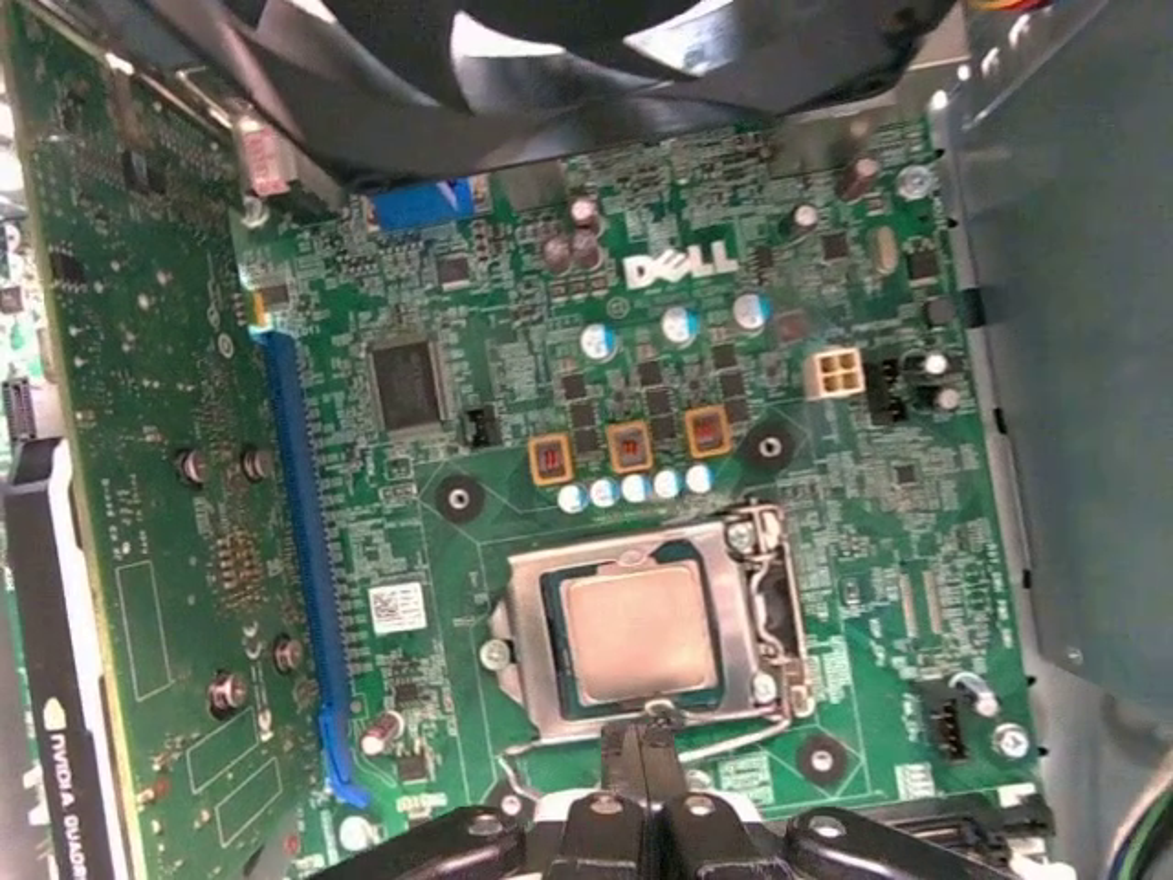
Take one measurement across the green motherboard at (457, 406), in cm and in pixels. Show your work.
Real size ~ 17.9 cm
Edges: (74, 449), (968, 349)
Apparent size = sqrt((968 - 74)**2 + (449 - 349)**2) = 900 px
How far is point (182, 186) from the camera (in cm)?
14.5
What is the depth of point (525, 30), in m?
0.09
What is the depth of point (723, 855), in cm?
9.5
